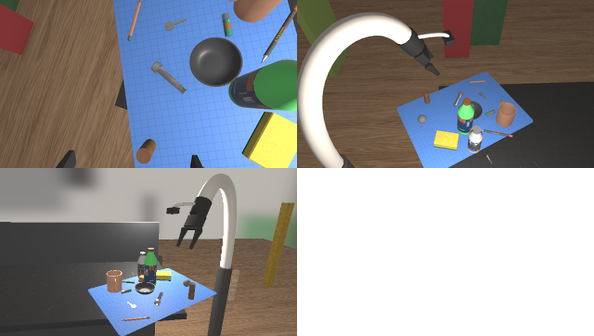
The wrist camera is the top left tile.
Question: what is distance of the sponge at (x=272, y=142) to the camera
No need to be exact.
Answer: 31 centimeters.

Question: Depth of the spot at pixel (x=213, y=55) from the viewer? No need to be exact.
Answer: 37 centimeters.

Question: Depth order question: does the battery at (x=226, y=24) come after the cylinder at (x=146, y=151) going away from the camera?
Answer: Yes.

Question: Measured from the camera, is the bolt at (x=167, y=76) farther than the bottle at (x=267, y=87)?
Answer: Yes.

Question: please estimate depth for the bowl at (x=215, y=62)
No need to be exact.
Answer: 37 centimeters.

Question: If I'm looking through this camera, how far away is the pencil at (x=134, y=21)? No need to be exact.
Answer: 40 centimeters.

